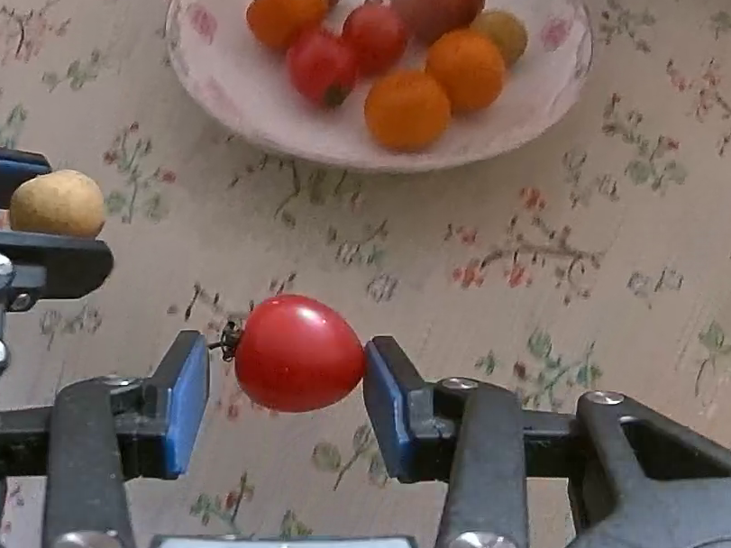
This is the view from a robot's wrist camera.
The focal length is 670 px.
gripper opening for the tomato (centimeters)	2.7
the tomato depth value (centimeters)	13.7
